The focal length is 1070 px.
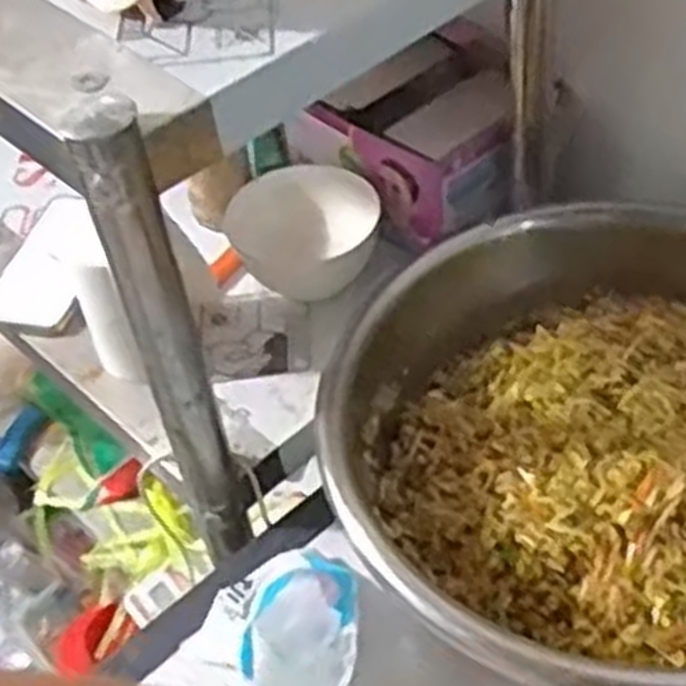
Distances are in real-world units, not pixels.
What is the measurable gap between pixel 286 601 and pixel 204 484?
0.10 metres

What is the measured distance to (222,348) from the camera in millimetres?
866

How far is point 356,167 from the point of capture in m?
0.91

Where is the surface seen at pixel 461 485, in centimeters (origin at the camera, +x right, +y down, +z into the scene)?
(7.9, 9.5, 70.7)

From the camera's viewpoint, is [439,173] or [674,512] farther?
[439,173]

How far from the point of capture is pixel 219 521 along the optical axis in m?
0.79

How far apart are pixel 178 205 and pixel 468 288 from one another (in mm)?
329

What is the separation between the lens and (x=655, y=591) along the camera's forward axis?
636mm

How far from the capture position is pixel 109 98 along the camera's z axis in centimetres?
58.1

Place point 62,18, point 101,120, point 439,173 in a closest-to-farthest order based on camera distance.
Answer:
point 101,120 < point 62,18 < point 439,173

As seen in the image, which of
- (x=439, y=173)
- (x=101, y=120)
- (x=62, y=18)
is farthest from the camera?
(x=439, y=173)

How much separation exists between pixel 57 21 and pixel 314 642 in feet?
1.38

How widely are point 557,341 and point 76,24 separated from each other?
38.6 cm

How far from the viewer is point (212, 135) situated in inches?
23.33

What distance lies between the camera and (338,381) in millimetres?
714

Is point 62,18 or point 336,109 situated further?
point 336,109

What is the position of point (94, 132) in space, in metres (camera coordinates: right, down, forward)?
(-0.126, -0.107, 0.550)

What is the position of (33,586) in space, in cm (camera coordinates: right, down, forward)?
(-45.7, 36.1, 162.7)

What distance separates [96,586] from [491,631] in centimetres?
104.4

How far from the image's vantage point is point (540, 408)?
0.72 m

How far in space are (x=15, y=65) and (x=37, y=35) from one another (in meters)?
0.02

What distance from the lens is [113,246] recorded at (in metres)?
0.59
